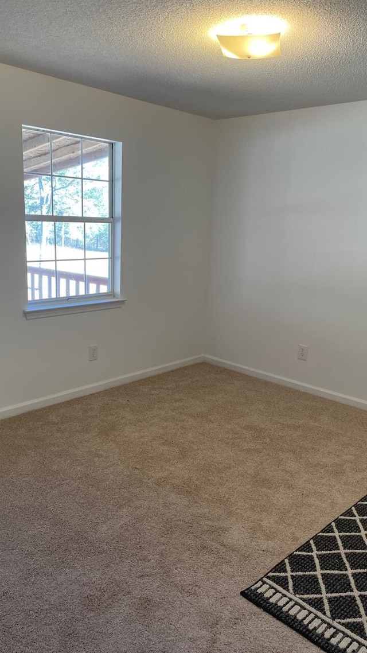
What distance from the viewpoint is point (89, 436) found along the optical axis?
3.13m

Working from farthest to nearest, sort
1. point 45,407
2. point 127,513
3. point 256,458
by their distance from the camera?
1. point 45,407
2. point 256,458
3. point 127,513

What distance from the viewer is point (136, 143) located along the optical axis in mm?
3770

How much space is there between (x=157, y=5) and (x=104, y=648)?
238 centimetres

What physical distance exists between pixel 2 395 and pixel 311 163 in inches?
113

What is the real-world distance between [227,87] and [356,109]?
100cm

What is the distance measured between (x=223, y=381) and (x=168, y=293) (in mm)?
911

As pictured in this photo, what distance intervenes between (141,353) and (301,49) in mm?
2598

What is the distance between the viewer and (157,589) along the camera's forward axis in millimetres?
1918

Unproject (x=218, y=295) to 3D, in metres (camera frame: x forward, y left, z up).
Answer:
(4.63, -0.33, 0.30)

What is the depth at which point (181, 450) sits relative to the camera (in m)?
3.03

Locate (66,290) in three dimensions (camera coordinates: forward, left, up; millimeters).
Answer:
(3672, 874, 273)

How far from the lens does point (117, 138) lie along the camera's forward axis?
363 centimetres

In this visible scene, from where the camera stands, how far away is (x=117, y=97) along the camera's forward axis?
3549 millimetres

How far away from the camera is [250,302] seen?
4.40m

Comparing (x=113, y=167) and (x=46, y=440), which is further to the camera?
(x=113, y=167)

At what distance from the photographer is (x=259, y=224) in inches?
167

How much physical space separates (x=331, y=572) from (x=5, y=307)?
2439 millimetres

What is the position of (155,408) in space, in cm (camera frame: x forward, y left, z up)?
(363, 21, -61)

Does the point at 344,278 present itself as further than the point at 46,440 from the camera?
Yes

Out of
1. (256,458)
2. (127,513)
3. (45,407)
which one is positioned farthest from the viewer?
(45,407)

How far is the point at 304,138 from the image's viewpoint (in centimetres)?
381

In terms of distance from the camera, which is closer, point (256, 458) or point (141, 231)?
point (256, 458)
